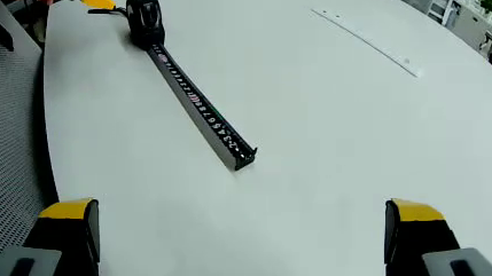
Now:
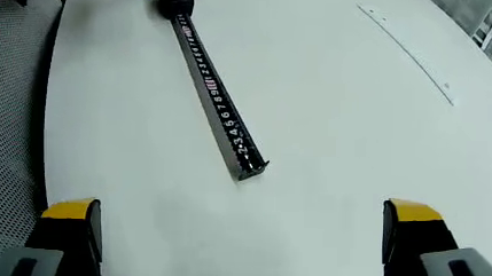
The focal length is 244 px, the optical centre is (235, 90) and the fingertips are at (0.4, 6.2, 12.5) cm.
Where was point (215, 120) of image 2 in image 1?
[203, 125]
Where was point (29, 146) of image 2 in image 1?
[36, 175]
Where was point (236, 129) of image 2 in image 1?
[224, 130]
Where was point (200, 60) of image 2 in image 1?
[180, 80]
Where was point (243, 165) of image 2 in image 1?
[236, 157]
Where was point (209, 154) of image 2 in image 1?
[201, 153]
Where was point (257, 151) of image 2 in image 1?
[245, 143]
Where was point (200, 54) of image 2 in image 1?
[179, 75]
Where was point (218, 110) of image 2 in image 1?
[204, 117]
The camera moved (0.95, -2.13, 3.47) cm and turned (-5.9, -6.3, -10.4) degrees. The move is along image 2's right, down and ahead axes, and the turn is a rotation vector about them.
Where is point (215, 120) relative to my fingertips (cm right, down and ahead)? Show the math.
In image 1: (203, 125)
Lens distortion: small
With the camera's turn undone = (203, 125) rotated by (5.9, 6.3, 10.4) degrees = (227, 96)
Parallax in y = 96 - 120 = -24 px
Pixels from centre = 96 - 90 = 6 px
Depth = (focal length * move down - pixels from centre * move ahead) / parallax = (244 * (-2.13) - 6 * 3.47) / (-24) = (-519.72 - 20.82) / (-24) = -540.54 / (-24) = 22.5 cm
Right of the camera = (x - centre x) * depth / focal length = (215 - 235) * 22.5 / 244 = -1.8 cm
Down from the camera = (y - centre y) * depth / focal length = (120 - 90) * 22.5 / 244 = 2.8 cm
Offset = (right, down, depth) - fingertips = (-1.8, 2.8, 22.5) - (0.4, 6.2, 12.5) = (-2.2, -3.4, 10.0) cm
Between the fingers? no
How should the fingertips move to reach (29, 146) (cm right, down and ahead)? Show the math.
In image 1: (36, 175)
Lens distortion: large, but it has little effect on this depth
With the camera's turn undone = (36, 175) rotated by (5.9, 6.3, 10.4) degrees = (72, 111)
Parallax in x = 72 - 29 = 43 px
Pixels from centre = 72 - 235 = -163 px
Depth = (focal length * move right - pixels from centre * move ahead) / parallax = (244 * 0.95 - (-163) * 3.47) / 43 = (231.8 - (-565.61)) / 43 = 797.41 / 43 = 18.5 cm
Right of the camera: about -21.9 cm
Down from the camera: about 5.9 cm
Offset = (right, down, depth) - fingertips = (-21.9, 5.9, 18.5) - (0.4, 6.2, 12.5) = (-22.3, -0.3, 6.0) cm
Between the fingers? no
